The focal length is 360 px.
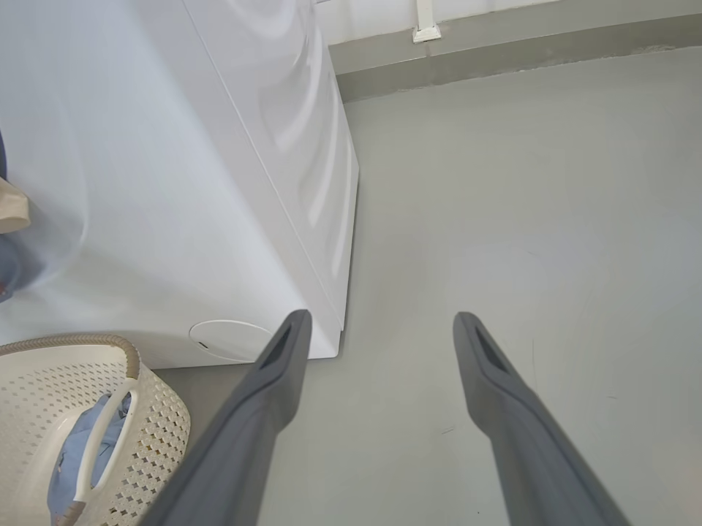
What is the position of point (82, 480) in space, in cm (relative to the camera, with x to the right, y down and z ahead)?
(-21.6, 17.5, 29.2)

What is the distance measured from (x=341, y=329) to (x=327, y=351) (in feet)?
0.13

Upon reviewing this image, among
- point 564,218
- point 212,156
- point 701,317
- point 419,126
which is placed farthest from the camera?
point 419,126

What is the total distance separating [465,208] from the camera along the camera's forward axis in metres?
0.57

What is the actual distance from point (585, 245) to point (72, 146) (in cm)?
55.3

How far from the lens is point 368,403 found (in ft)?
1.37

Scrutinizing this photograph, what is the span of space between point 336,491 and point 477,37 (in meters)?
0.96

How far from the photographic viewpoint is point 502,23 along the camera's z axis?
33.92 inches

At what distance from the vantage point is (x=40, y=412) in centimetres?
50.5

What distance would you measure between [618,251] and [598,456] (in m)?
0.26

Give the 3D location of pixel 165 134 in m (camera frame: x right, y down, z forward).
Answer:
(-0.112, -0.078, 0.221)

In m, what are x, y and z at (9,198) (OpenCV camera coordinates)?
(-0.270, -0.051, 0.288)

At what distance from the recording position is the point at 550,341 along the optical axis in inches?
15.83

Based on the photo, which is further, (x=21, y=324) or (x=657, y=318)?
(x=21, y=324)

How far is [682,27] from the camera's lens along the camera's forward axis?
70.4 centimetres

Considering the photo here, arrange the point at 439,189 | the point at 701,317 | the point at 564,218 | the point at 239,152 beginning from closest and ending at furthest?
the point at 239,152, the point at 701,317, the point at 564,218, the point at 439,189

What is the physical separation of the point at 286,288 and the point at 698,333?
0.44 m

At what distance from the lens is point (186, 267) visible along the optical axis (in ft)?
1.05

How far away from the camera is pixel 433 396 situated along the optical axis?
400 millimetres

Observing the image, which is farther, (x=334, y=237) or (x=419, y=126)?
(x=419, y=126)

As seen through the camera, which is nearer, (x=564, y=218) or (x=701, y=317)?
(x=701, y=317)

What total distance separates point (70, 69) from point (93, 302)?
0.845 feet

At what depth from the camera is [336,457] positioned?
0.39 meters
